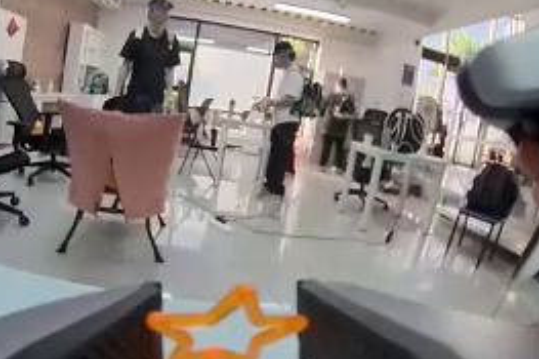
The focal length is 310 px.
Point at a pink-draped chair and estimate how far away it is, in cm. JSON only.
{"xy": [123, 161], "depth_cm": 146.0}
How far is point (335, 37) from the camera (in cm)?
451.8
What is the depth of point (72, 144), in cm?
148.0
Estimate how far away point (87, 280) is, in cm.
137.5
